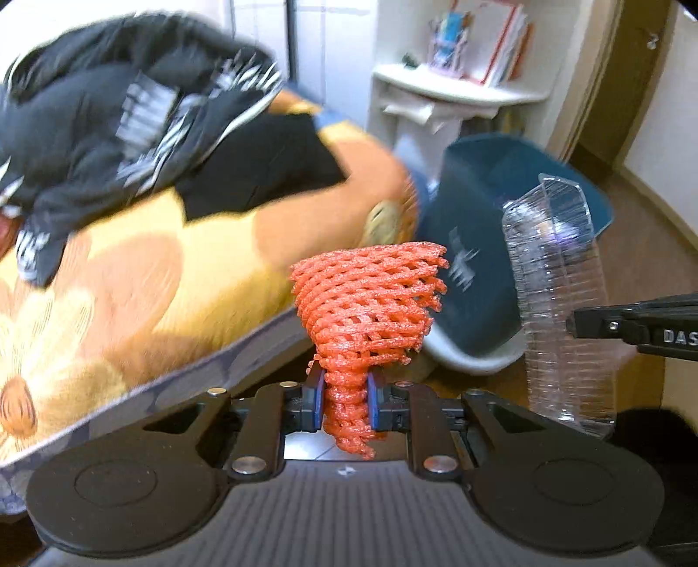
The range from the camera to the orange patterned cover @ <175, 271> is 0.333 metres.
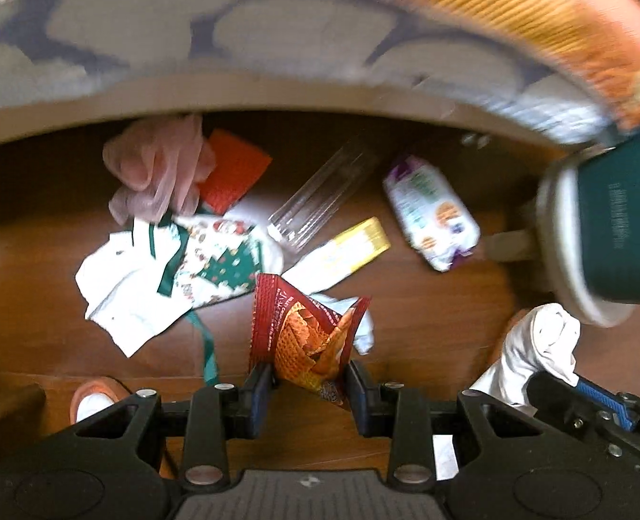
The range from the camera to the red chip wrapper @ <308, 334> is 0.136 metres.
